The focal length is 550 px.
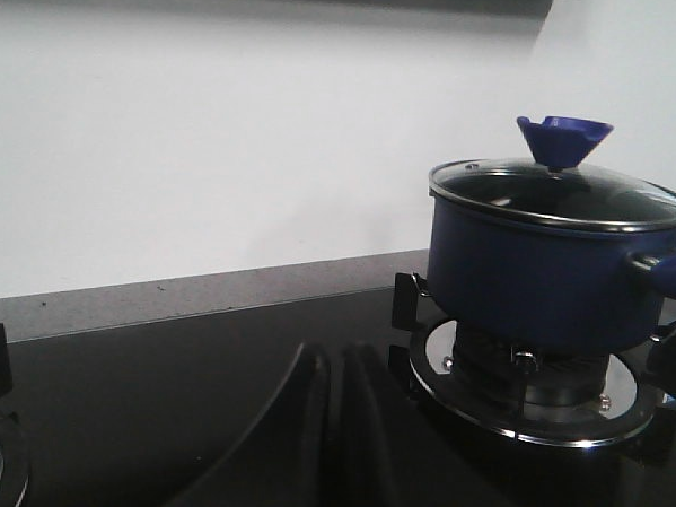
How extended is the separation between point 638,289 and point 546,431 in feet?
0.335

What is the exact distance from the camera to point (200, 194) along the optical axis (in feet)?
1.827

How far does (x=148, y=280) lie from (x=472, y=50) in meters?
0.431

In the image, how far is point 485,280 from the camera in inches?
13.45

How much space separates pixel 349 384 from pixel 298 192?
1.670 ft

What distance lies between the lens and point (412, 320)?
457mm

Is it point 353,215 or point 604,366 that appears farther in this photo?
point 353,215

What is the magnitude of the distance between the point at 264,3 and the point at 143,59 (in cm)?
12.3

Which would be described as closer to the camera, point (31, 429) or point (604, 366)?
point (31, 429)

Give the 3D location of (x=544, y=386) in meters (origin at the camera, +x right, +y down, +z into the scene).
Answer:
(0.133, 0.085, 0.365)

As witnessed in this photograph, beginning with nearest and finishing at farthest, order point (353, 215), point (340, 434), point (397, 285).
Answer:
point (340, 434)
point (397, 285)
point (353, 215)

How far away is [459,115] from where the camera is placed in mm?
641

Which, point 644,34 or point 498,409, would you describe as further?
point 644,34

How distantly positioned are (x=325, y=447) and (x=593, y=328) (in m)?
0.271

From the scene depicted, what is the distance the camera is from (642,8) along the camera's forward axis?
68.7 cm

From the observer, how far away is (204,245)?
578mm

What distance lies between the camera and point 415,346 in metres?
0.445

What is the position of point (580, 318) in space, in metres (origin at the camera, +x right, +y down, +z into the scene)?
(0.139, 0.037, 0.324)

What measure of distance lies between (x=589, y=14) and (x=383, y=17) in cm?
27.5

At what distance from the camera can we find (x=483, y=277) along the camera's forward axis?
342 mm

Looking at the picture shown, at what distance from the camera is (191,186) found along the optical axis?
55.1 centimetres

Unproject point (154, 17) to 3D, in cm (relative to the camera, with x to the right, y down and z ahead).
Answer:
(-16.2, -20.8, 48.4)

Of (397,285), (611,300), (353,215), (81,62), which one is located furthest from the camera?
(353,215)
